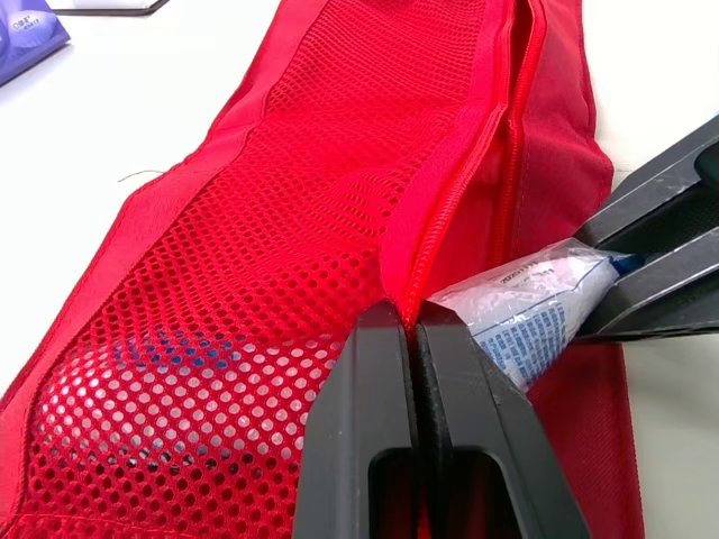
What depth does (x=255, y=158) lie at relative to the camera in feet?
0.590

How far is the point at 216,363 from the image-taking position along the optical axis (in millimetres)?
116

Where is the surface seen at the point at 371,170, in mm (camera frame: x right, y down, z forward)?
(4, -34, 154)

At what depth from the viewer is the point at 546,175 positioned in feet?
0.466

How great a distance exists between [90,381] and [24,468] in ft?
0.081

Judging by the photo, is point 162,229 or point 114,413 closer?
point 114,413

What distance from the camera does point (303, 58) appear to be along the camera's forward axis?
209 millimetres

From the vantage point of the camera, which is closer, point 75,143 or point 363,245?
point 363,245

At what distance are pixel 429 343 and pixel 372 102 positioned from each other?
14.8cm

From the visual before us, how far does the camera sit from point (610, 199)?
0.120 m

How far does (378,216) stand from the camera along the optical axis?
130 millimetres

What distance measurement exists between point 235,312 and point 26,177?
0.193 meters

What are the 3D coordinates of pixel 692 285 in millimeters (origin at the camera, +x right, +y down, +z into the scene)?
(69, 4, 91)

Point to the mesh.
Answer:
(146, 383)

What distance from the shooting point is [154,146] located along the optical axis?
23.2cm

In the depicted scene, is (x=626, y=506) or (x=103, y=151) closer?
(x=626, y=506)

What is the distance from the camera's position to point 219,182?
17.3 centimetres

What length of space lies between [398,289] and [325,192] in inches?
2.79
